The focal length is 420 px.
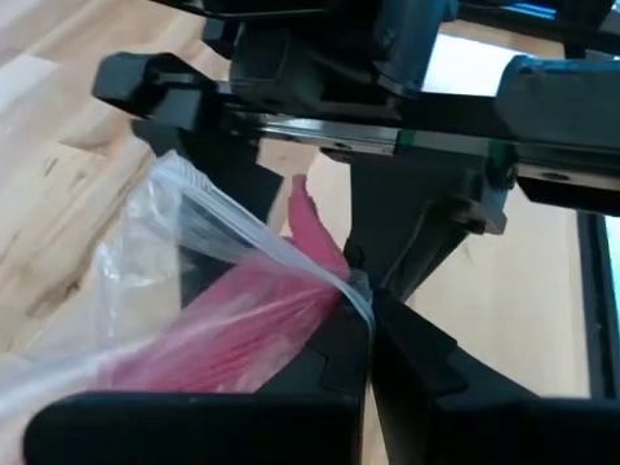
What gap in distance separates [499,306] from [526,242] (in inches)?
2.11

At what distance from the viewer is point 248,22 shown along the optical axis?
4.64 inches

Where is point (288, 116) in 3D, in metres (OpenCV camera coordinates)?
(-0.007, -0.038, 0.139)

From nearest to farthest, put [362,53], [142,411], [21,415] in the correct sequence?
[142,411] < [362,53] < [21,415]

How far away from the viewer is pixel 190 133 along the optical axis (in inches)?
5.50

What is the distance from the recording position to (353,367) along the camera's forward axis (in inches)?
2.53

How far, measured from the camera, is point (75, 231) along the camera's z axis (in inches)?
9.64

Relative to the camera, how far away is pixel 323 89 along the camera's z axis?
0.401 feet

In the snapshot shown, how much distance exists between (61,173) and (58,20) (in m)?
0.193

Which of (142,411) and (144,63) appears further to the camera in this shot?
(144,63)

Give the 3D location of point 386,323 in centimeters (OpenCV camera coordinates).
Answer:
(1.5, 1.8, 8.2)

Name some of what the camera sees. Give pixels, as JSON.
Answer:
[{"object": "clear plastic bag", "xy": [224, 246]}]

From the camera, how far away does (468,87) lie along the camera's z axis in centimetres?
34.7

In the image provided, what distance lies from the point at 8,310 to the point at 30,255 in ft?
0.110

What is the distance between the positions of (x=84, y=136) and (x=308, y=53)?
0.235 metres

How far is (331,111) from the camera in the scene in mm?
128

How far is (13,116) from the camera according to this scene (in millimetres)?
298

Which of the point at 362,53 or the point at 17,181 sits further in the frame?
the point at 17,181
